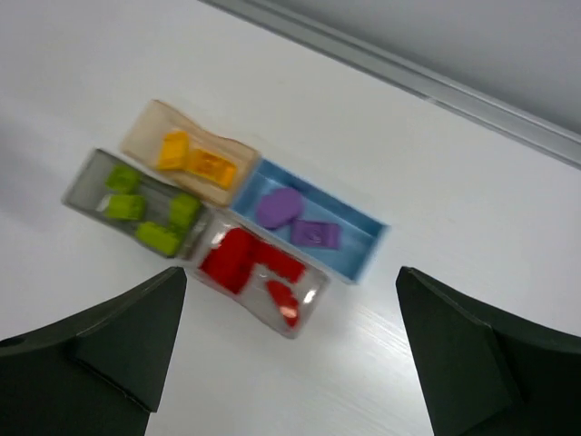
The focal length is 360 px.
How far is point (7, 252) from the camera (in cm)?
48.6
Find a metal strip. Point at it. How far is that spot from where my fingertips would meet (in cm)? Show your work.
Where the fingertips would meet: pixel (290, 274), depth ≈ 14.9 cm
Metal strip: pixel (559, 143), depth ≈ 46.7 cm
Ahead = object depth - fingertip depth = 46.7 - 14.9 = 31.8 cm
Right of the fingertips ≈ 35.0 cm
Down from the fingertips ≈ -12.6 cm
Total distance = sqrt(ahead^2 + right^2 + down^2) = sqrt(31.8^2 + 35.0^2 + (-12.6)^2) = 48.9 cm
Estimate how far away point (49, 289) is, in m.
0.471
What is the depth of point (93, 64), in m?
0.539
